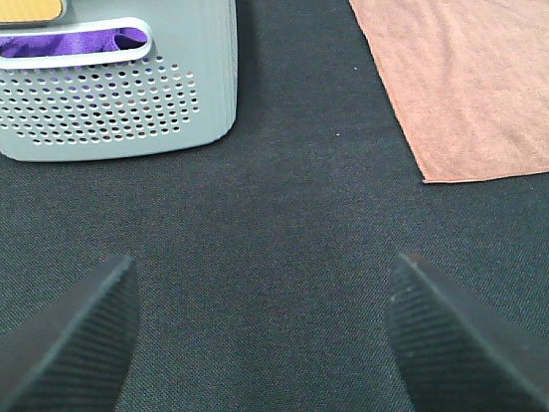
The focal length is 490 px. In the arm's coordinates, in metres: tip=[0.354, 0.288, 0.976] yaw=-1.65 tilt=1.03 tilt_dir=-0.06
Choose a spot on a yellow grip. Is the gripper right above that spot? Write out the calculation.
Yellow grip: pixel (0, 6)
Where the gripper would land: below the image
Gap right in the image ~ -0.172 m
Gap up in the image ~ 0.229 m
Image right, in the arm's axes = (cos(yaw), sin(yaw)) = (cos(-1.65), sin(-1.65)) = (-0.079, -0.997)
Image up, in the arm's axes = (-sin(yaw), cos(yaw)) = (0.997, -0.079)
Move = gap right * image right + gap up * image up = -0.172 * (-0.079, -0.997) + 0.229 * (0.997, -0.079) = (0.242, 0.153) m
Target = tip + move = (0.354, 0.288) + (0.242, 0.153) = (0.596, 0.441) m
Distance to move = sqrt(0.242**2 + 0.153**2) = 0.286 m
Lined up (within 0.02 m)? 0.286 >= 0.02, so no
